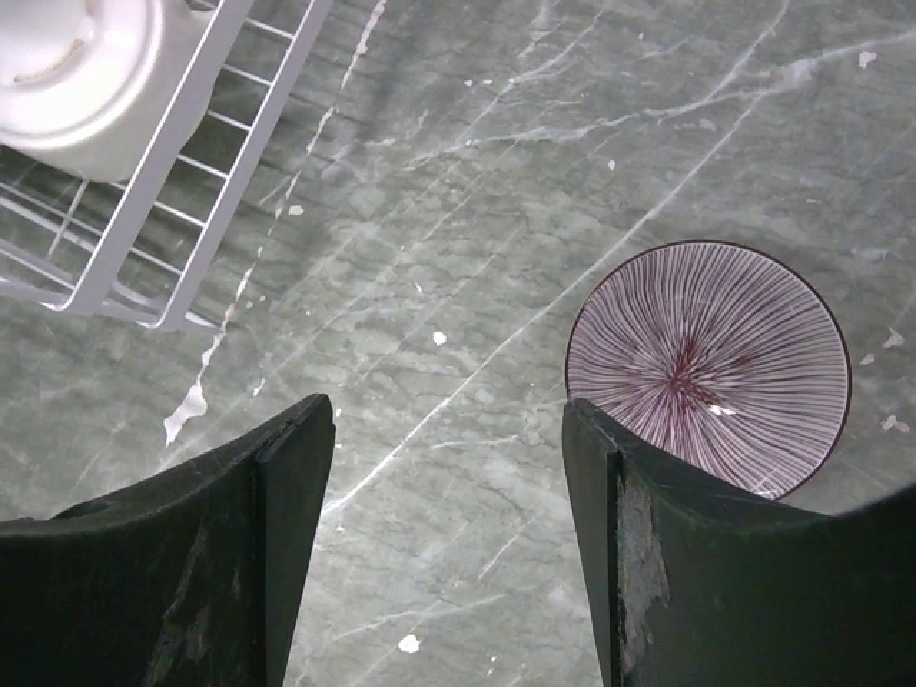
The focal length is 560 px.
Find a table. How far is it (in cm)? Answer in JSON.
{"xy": [473, 215], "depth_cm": 30.8}
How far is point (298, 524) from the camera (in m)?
0.12
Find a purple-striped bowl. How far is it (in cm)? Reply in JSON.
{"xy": [702, 367], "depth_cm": 27.4}
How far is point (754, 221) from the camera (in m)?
0.29
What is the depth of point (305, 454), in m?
0.12
